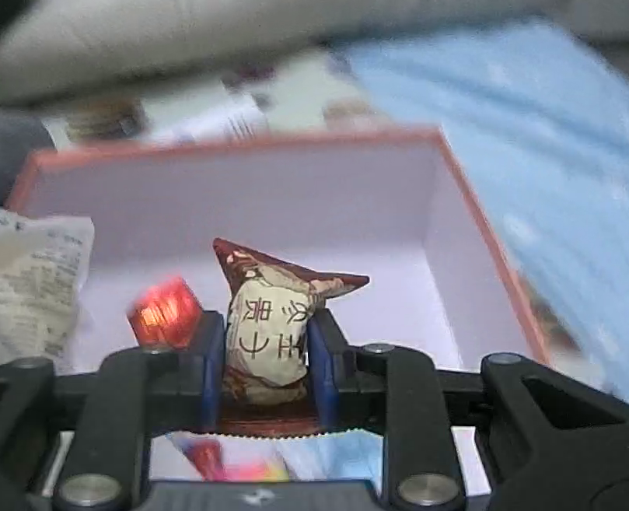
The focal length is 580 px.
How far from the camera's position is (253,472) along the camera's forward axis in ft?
1.09

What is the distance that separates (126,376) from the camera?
0.09 metres

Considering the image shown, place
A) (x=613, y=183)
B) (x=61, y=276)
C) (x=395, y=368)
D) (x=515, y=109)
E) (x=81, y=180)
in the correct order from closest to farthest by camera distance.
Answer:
(x=395, y=368), (x=61, y=276), (x=81, y=180), (x=613, y=183), (x=515, y=109)

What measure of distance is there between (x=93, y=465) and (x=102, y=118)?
63.0cm

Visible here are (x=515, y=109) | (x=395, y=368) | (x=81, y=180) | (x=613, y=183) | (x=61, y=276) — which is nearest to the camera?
(x=395, y=368)

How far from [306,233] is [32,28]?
1.286 feet

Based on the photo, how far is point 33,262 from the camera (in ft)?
0.61

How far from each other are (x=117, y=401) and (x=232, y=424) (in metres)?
0.05

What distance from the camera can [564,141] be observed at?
1.929 feet

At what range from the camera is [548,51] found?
2.533 ft

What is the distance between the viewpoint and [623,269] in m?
0.47

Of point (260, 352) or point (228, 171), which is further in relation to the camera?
point (228, 171)

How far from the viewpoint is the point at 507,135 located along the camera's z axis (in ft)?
1.98

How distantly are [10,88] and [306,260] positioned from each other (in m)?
0.40

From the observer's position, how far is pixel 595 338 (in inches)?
16.65

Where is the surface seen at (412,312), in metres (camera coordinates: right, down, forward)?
(0.076, 0.045, 0.447)

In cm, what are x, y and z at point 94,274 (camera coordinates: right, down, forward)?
(-18.6, 1.9, 46.7)

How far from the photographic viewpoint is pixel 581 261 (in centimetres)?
48.0

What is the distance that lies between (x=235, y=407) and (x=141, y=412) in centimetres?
5.4

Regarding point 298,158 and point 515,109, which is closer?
point 298,158

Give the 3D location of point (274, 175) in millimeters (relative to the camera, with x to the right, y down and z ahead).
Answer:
(-30, -60, 428)

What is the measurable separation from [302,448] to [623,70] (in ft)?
6.91
